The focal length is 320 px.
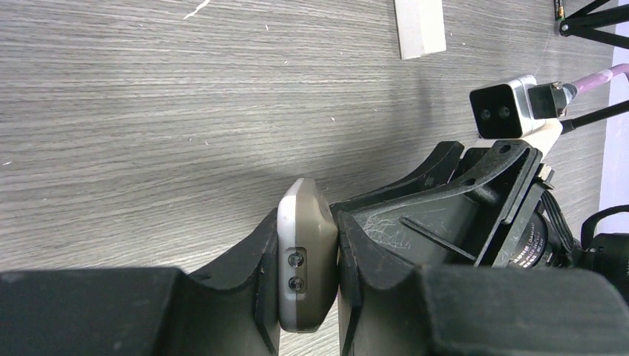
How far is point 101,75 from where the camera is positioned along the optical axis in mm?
164

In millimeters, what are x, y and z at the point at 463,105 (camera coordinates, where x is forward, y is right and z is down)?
(330, 155, -76)

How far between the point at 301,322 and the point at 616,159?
714mm

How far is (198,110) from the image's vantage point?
19.2 centimetres

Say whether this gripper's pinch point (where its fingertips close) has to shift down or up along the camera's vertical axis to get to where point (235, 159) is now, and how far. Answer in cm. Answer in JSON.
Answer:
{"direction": "up", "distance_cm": 3.1}

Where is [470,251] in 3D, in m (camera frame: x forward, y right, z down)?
(0.188, 0.092, 0.043)

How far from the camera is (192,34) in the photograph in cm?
18.5

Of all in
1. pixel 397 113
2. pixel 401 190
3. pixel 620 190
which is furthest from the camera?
pixel 620 190

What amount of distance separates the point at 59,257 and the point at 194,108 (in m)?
0.106

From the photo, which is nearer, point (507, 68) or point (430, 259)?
point (430, 259)

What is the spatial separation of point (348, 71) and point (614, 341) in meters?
0.238

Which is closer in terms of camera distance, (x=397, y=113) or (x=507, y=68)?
(x=397, y=113)

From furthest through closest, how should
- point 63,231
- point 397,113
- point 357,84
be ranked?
point 397,113 → point 357,84 → point 63,231

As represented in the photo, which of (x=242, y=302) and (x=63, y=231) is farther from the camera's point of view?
(x=63, y=231)

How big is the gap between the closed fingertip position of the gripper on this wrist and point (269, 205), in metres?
0.080

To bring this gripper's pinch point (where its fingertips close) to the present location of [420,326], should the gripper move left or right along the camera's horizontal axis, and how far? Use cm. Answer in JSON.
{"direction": "right", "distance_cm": 1.6}

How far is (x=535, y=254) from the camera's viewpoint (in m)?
0.210

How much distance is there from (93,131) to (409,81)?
0.241 metres

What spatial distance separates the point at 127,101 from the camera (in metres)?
0.172

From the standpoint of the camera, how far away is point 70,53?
6.17 inches

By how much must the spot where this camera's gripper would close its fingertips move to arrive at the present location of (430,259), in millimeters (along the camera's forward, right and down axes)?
(42, 73, 30)

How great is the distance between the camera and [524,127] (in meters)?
0.220

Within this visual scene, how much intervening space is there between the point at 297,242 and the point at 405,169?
21.1cm

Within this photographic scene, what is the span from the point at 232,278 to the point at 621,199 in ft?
2.473

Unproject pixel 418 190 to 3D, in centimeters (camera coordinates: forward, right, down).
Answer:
(23.2, 7.5, 0.9)

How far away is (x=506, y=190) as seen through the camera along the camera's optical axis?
188 millimetres

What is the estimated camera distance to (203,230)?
0.662 feet
